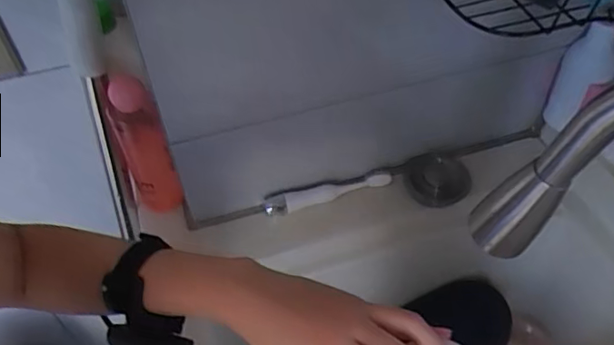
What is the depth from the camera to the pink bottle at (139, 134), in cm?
64.5
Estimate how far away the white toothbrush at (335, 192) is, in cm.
70.8
